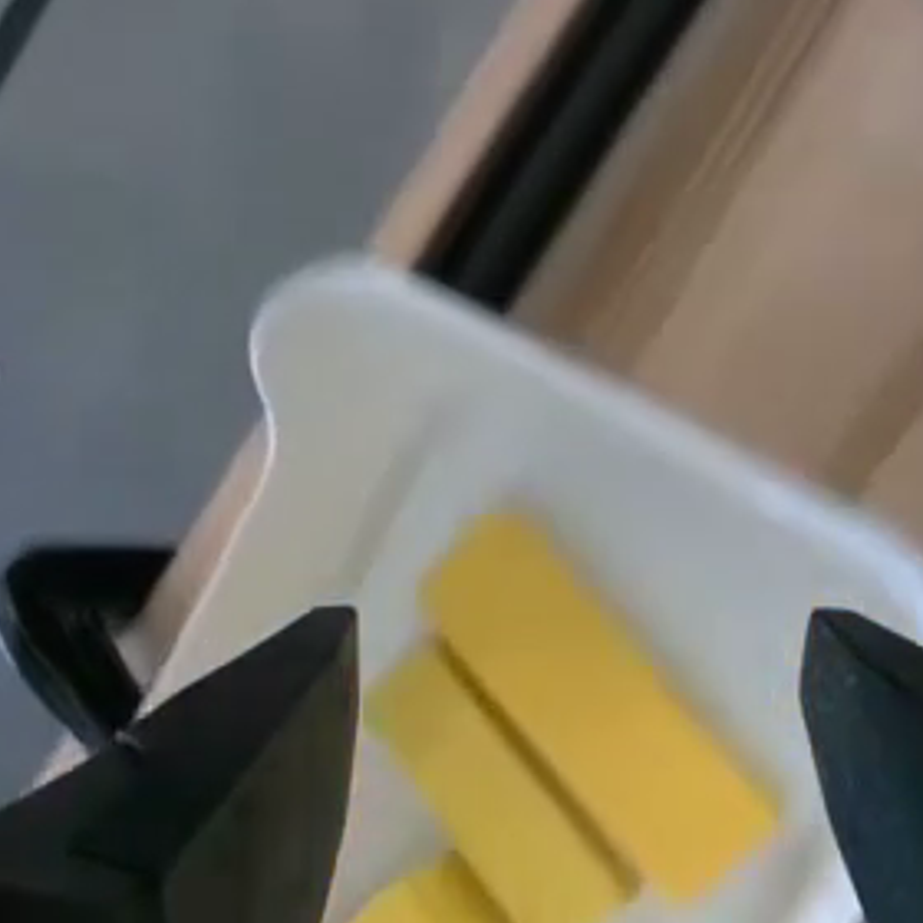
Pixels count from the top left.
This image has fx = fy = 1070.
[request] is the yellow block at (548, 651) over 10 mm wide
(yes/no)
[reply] Yes.
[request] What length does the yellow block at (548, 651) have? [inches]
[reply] 3.6 in.
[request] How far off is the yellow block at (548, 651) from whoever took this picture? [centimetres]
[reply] 23.9 cm.
